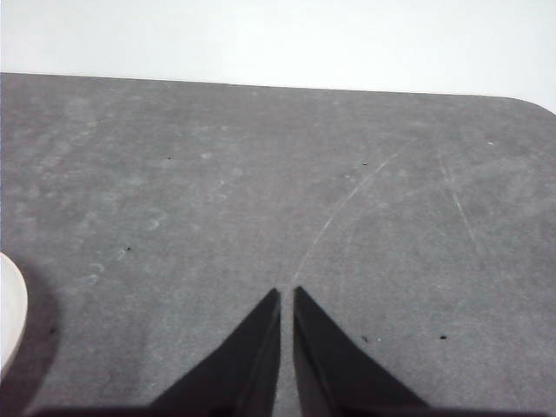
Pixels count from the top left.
(1) What's farther from the viewpoint: point column 211, row 49 or point column 14, row 288?
Solution: Point column 211, row 49.
(2) What's farther from the viewpoint: point column 366, row 345 or point column 379, row 275?
Solution: Point column 379, row 275.
(3) What's farther from the viewpoint: point column 269, row 374 or point column 9, row 291?
Solution: Point column 9, row 291.
